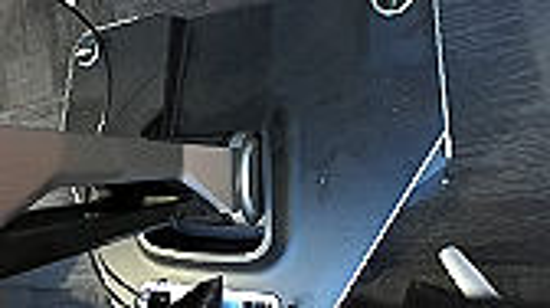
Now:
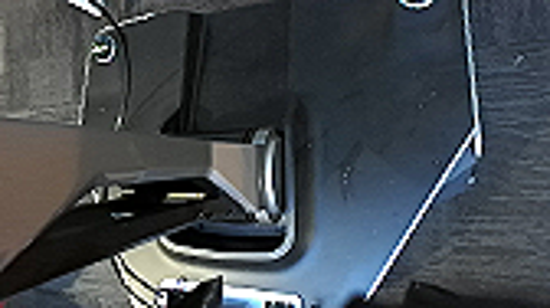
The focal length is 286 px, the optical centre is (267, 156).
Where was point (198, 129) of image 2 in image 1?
[179, 132]
